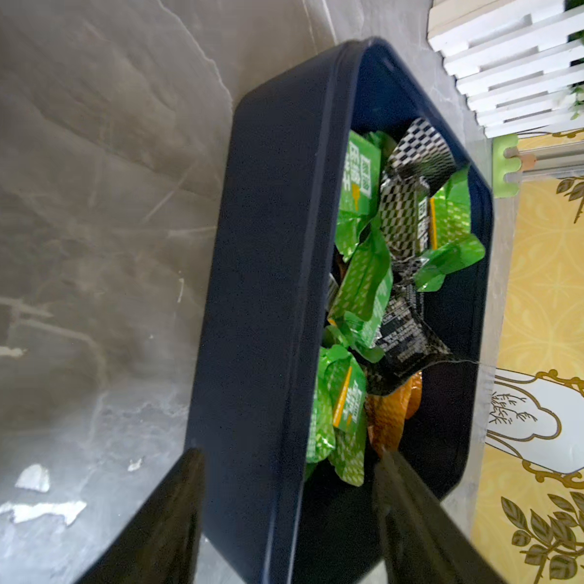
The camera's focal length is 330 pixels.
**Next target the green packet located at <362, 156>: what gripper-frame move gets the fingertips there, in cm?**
Right: 3.6 centimeters, then up: 6.9 centimeters, then forward: 9.8 centimeters.

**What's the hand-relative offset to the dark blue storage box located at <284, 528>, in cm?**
Left: 0.0 centimeters, then down: 1.9 centimeters, then back: 0.5 centimeters.

